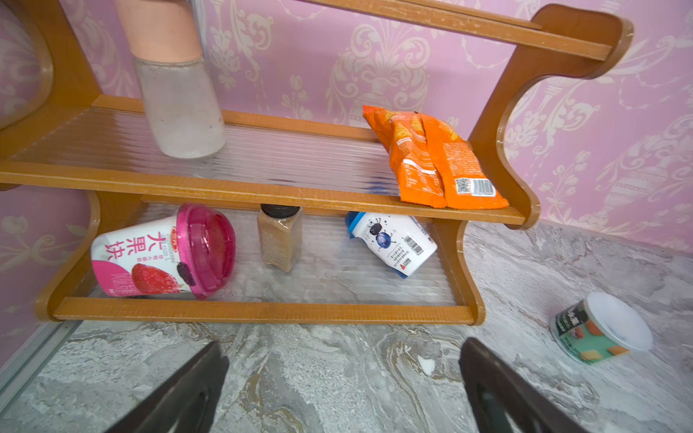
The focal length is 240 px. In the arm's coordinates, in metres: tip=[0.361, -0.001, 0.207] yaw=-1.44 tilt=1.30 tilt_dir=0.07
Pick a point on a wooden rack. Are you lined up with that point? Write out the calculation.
Wooden rack: at (571, 42)
Where the gripper would land if lowered vertically: (299, 432)
Offset right in the picture ≈ 0.152 m
Offset up in the picture ≈ 0.177 m
Picture right, in the arm's axes = (cos(yaw), sin(yaw)) = (cos(-1.44), sin(-1.44)) = (0.130, -0.991)
Picture up, in the arm's axes = (-sin(yaw), cos(yaw)) = (0.991, 0.130)
Move = offset right × picture right + offset up × picture up = 0.152 × (0.130, -0.991) + 0.177 × (0.991, 0.130) = (0.195, -0.128) m
New position = tip + move = (0.361, -0.001) + (0.195, -0.128) = (0.556, -0.129) m
Distance to move = √(0.195² + (-0.128)²) = 0.233 m
Lined up (within 0.02 m)? 0.233 ≥ 0.02, so no
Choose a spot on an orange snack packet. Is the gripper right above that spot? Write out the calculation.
Orange snack packet: at (398, 127)
Where the gripper would land if lowered vertically: (299, 432)
Offset right in the picture ≈ 0.057 m
Offset up in the picture ≈ 0.205 m
Picture right, in the arm's axes = (cos(yaw), sin(yaw)) = (cos(-1.44), sin(-1.44)) = (0.130, -0.991)
Picture up, in the arm's axes = (-sin(yaw), cos(yaw)) = (0.991, 0.130)
Move = offset right × picture right + offset up × picture up = 0.057 × (0.130, -0.991) + 0.205 × (0.991, 0.130) = (0.211, -0.030) m
New position = tip + move = (0.361, -0.001) + (0.211, -0.030) = (0.572, -0.031) m
Distance to move = √(0.211² + (-0.030)²) = 0.213 m
Lined up (within 0.02 m)? 0.213 ≥ 0.02, so no
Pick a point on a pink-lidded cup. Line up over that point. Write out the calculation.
Pink-lidded cup: at (171, 254)
Where the gripper would land if lowered vertically: (299, 432)
Offset right in the picture ≈ -0.147 m
Offset up in the picture ≈ 0.114 m
Picture right, in the arm's axes = (cos(yaw), sin(yaw)) = (cos(-1.44), sin(-1.44)) = (0.130, -0.991)
Picture up, in the arm's axes = (-sin(yaw), cos(yaw)) = (0.991, 0.130)
Move = offset right × picture right + offset up × picture up = -0.147 × (0.130, -0.991) + 0.114 × (0.991, 0.130) = (0.094, 0.160) m
New position = tip + move = (0.361, -0.001) + (0.094, 0.160) = (0.455, 0.159) m
Distance to move = √(0.094² + 0.160²) = 0.186 m
Lined up before the move (within 0.02 m)? 0.186 ≥ 0.02, so no
